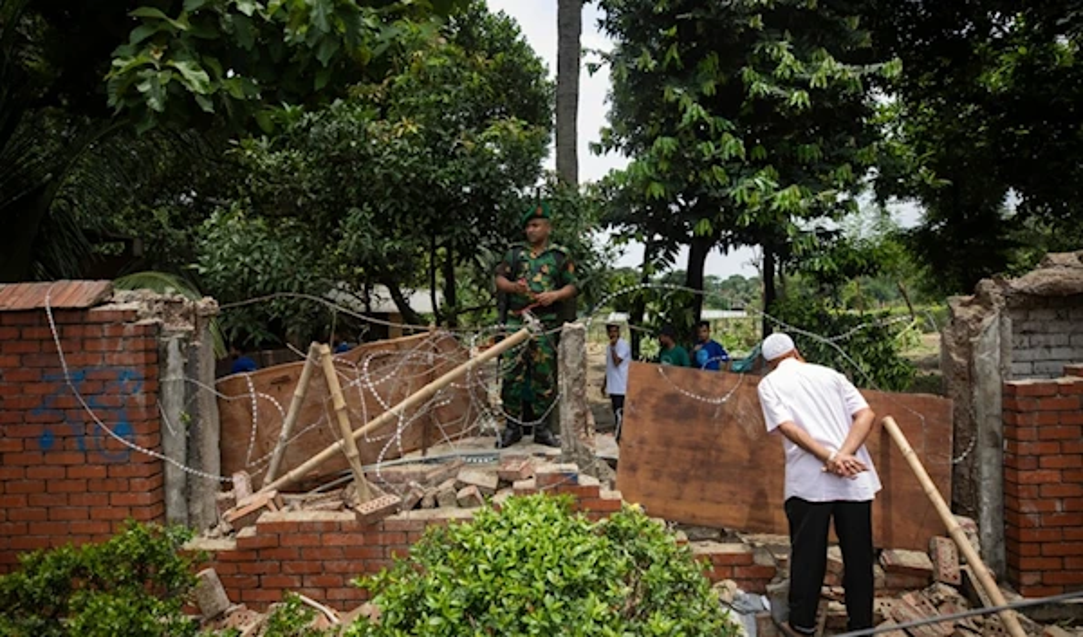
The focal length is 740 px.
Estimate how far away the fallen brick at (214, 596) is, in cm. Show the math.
Edge pixels: (199, 571), (219, 616)
Real size ≈ 28.6 cm
Size in pixels = √((219 - 199)² + (616 - 571)²) = 49 px
Distance = focal length · real size / size in pixels = 740 · 28.6 / 49 = 431.9 cm
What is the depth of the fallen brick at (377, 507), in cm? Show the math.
Edge pixels: (356, 517), (401, 500)
Real size ≈ 28.8 cm
Size in pixels = √((401 - 356)² + (517 - 500)²) = 48 px
Distance = focal length · real size / size in pixels = 740 · 28.8 / 48 = 444.0 cm
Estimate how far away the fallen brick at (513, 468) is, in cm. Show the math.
Edge pixels: (495, 471), (534, 469)
Real size ≈ 24.5 cm
Size in pixels = √((534 - 495)² + (471 - 469)²) = 39 px
Distance = focal length · real size / size in pixels = 740 · 24.5 / 39 = 464.9 cm
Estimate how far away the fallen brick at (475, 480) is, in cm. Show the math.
Edge pixels: (458, 471), (497, 487)
Real size ≈ 27.2 cm
Size in pixels = √((497 - 458)² + (487 - 471)²) = 42 px
Distance = focal length · real size / size in pixels = 740 · 27.2 / 42 = 479.2 cm
